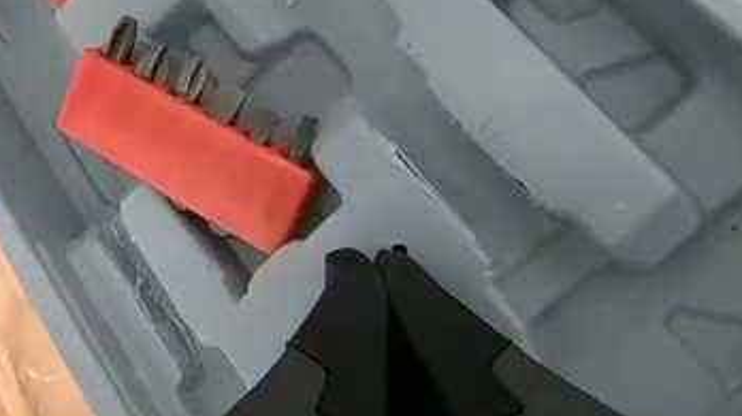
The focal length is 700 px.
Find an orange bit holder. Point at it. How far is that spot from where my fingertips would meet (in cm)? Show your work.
Where the fingertips would meet: pixel (385, 291), depth ~ 10.9 cm
Orange bit holder: pixel (229, 178), depth ~ 12.0 cm
Forward = object depth - fingertip depth = 12.0 - 10.9 = 1.1 cm
Right of the fingertips ~ -2.6 cm
Down from the fingertips ~ -1.8 cm
Straight-line distance = sqrt(forward**2 + right**2 + down**2) = sqrt(1.1**2 + (-2.6)**2 + (-1.8)**2) = 3.3 cm
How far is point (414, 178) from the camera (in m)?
0.11
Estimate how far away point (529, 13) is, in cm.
11.6
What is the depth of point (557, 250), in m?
0.11
